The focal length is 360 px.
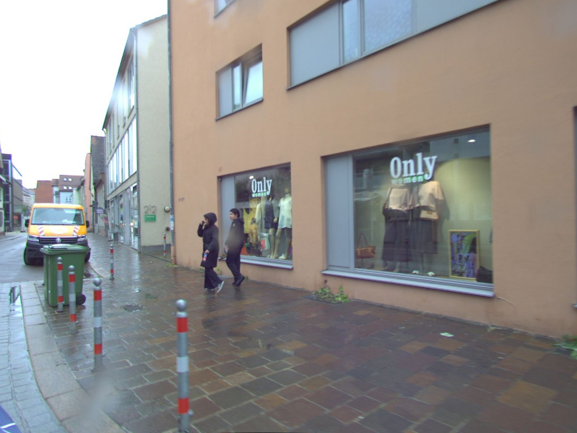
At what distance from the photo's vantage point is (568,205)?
4.37 meters

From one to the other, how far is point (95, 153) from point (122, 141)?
29165 mm

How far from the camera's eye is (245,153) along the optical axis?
8892 mm

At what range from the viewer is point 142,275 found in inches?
608

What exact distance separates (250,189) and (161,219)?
7.03m

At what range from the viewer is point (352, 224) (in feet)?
22.1

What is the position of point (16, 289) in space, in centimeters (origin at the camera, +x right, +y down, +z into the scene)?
(-631, 165, 794)

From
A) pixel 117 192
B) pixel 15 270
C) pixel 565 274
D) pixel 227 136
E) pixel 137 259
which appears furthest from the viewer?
pixel 117 192

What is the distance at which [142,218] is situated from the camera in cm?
1546

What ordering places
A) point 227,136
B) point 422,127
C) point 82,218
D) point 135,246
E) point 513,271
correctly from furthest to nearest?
point 135,246 > point 82,218 > point 227,136 > point 422,127 > point 513,271

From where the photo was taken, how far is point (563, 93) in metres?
4.39

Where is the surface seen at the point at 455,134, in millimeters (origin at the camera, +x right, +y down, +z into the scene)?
(2695, -1293, 6021)

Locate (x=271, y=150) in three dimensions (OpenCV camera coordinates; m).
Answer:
(-0.39, -1.45, 8.13)

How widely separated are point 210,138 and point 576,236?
8312 mm

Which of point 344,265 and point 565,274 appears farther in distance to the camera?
point 344,265

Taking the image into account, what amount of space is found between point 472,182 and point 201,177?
7.21 m

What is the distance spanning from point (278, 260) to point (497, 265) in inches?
168

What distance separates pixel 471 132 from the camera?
5.96 meters

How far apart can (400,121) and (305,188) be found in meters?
2.32

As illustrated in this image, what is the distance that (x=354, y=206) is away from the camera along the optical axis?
22.0 ft

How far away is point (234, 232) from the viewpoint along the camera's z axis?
308 inches

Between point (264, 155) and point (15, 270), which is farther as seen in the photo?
point (15, 270)
